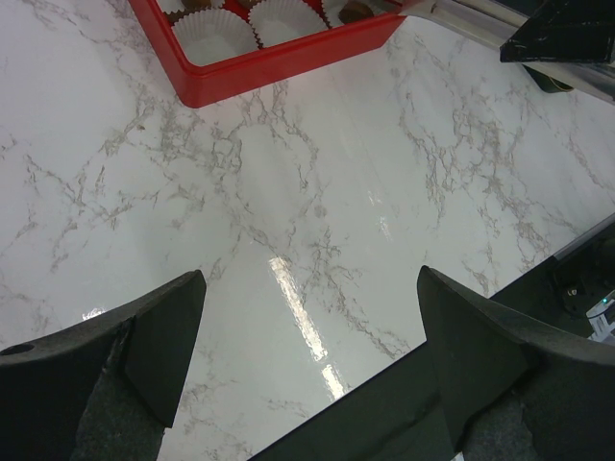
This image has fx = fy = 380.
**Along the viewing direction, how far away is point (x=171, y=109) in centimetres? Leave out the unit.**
33.6

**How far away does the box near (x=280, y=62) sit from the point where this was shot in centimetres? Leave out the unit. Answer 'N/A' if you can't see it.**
33.8

